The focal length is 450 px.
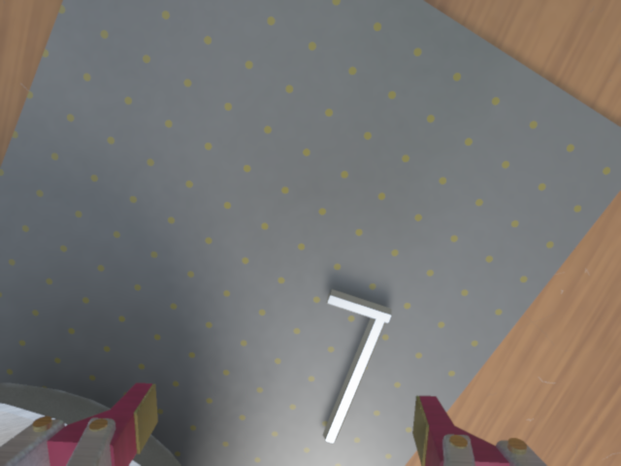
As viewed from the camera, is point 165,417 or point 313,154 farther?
point 165,417

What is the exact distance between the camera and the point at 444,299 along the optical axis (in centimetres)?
19.6

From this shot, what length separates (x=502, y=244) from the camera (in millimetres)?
189

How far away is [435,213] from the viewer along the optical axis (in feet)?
0.611

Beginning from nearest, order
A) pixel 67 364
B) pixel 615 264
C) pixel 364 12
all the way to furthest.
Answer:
pixel 364 12 → pixel 615 264 → pixel 67 364

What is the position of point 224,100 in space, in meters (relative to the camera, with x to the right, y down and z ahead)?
(-0.034, -0.052, 0.177)

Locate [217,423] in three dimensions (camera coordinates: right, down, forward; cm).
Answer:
(-4.5, 9.3, 21.8)

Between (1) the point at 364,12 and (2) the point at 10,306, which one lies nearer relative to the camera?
(1) the point at 364,12

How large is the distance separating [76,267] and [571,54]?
221mm

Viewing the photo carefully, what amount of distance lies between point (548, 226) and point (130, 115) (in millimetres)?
177

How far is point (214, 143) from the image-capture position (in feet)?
0.597

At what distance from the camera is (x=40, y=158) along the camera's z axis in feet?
0.612

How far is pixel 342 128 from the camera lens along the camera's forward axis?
7.03 inches

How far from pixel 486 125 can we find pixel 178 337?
161 mm

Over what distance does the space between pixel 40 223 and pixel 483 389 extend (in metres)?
0.213

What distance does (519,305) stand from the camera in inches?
7.71

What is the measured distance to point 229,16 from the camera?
0.555 ft
